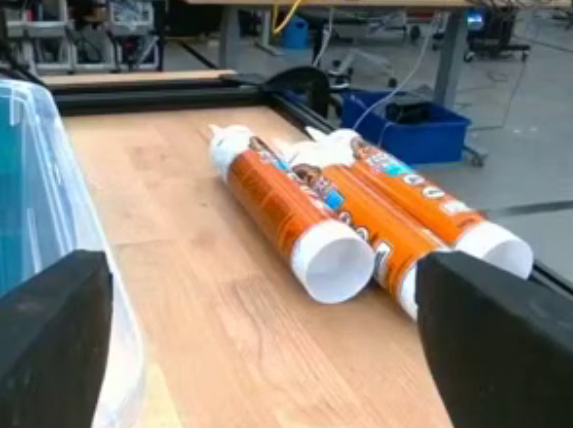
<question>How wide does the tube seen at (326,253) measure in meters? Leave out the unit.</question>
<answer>0.044</answer>
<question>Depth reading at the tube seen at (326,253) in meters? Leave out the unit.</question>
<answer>0.400</answer>
